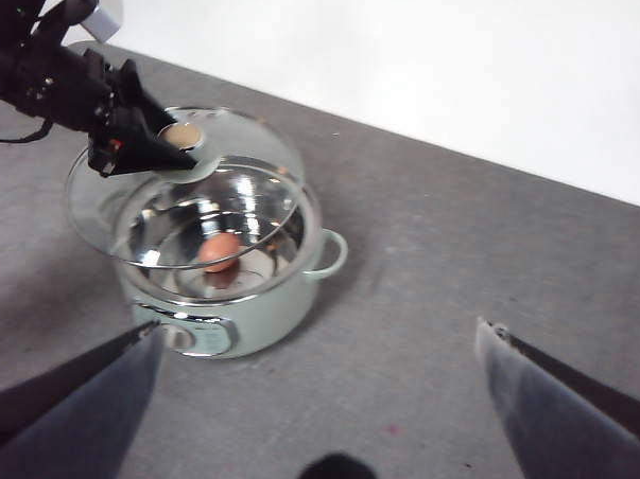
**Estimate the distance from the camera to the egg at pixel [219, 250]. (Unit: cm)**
59.2 centimetres

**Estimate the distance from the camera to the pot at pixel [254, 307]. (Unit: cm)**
50.6 centimetres

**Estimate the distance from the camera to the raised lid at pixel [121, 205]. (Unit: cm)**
56.8 centimetres

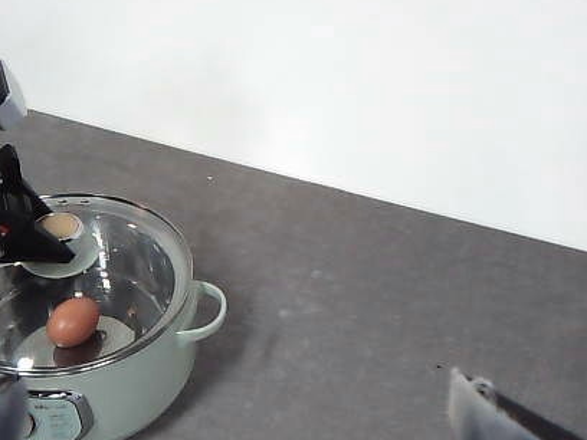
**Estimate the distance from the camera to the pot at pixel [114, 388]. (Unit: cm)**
53.0 centimetres

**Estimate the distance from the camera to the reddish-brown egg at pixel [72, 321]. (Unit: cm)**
60.6 centimetres

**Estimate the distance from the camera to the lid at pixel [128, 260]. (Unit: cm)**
66.2 centimetres

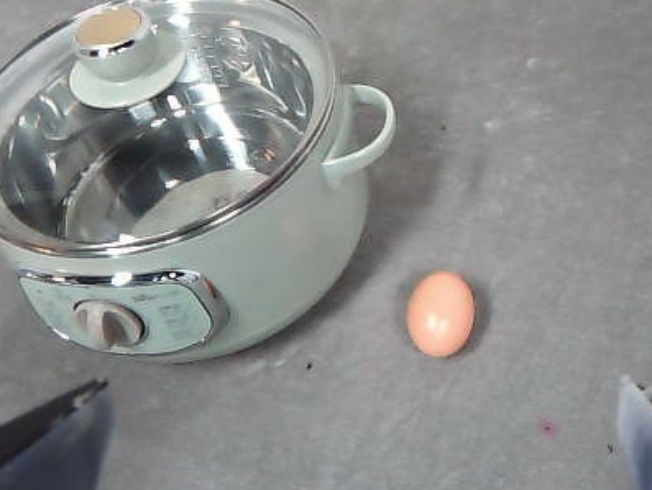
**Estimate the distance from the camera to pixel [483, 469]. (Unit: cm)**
42.5 centimetres

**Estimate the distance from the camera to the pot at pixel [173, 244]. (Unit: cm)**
40.3 centimetres

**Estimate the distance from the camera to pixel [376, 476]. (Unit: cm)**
43.6 centimetres

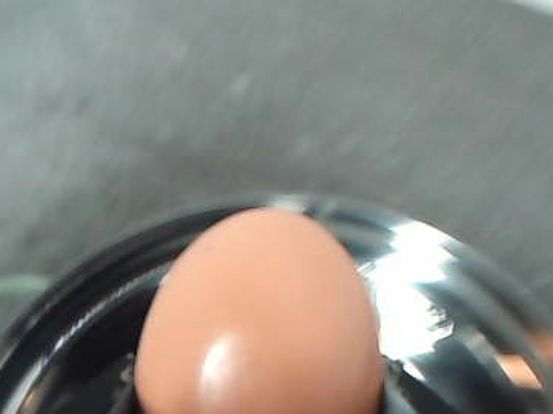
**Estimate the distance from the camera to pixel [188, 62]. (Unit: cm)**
53.4 centimetres

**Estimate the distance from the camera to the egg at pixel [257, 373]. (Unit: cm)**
10.0 centimetres

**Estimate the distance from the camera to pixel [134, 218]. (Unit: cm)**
45.6 centimetres

